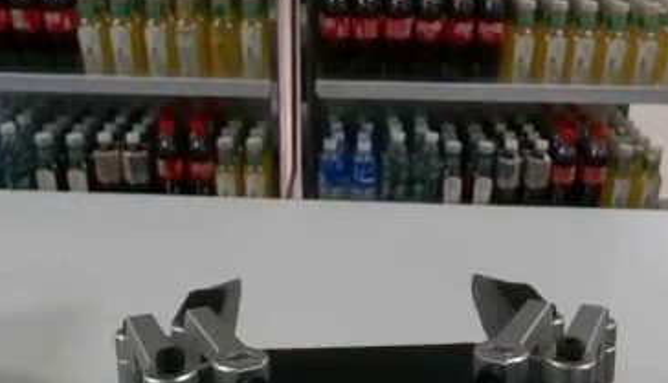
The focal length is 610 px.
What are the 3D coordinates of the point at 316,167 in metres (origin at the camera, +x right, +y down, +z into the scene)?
(-0.040, -0.057, 1.486)

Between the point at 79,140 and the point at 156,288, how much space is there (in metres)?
1.122

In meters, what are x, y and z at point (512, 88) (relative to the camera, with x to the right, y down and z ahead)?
(0.409, -0.234, 1.368)

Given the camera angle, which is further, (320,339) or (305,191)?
(305,191)

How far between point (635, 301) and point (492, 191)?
1030 millimetres

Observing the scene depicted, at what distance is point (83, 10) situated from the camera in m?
1.382

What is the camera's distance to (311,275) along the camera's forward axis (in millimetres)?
506

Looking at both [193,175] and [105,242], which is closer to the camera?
[105,242]

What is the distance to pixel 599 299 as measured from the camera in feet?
1.562

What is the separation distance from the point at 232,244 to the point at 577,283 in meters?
0.301

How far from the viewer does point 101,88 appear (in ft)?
4.617

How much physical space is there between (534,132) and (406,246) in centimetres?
107.5

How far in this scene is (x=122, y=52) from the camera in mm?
1404

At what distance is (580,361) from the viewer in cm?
17.0

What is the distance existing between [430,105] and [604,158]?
0.467 m

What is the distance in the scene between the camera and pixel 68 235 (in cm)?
56.3

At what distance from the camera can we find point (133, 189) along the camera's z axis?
150.4cm

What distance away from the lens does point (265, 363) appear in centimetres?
16.8

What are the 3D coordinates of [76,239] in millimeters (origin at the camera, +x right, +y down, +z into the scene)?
(-229, 43, 556)

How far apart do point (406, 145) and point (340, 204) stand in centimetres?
90.1

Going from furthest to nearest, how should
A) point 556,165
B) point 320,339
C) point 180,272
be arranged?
point 556,165 > point 180,272 > point 320,339

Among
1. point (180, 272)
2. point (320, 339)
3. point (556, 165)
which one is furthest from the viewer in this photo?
point (556, 165)

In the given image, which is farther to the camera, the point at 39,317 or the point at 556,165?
the point at 556,165
